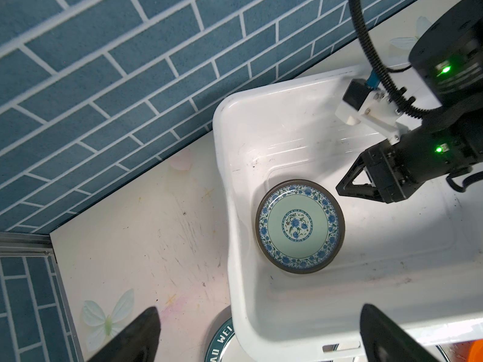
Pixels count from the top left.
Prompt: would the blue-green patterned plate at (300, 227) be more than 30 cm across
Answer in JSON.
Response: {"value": false}

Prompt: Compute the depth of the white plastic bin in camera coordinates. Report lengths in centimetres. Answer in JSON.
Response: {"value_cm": 34.4}

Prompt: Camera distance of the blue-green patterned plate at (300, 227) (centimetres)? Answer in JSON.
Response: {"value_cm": 36.6}

